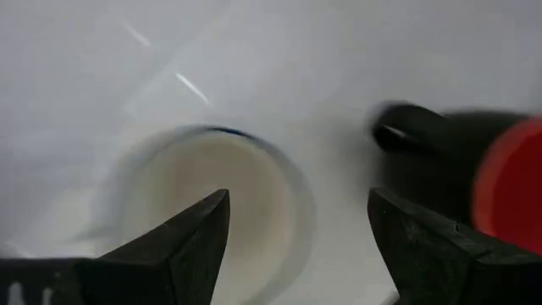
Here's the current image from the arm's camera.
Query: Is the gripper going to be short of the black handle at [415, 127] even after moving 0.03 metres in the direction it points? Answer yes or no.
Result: Yes
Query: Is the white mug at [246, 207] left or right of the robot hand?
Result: That's left.
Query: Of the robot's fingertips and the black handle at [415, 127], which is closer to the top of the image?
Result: The black handle at [415, 127] is closer to the top edge than the robot's fingertips.
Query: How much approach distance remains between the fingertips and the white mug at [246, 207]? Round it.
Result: 4 inches from the fingertips.
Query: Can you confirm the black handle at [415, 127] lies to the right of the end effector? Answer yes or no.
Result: Yes
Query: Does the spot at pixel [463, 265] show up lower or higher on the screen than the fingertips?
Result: In the photo, the spot at pixel [463, 265] appears lower than the fingertips.
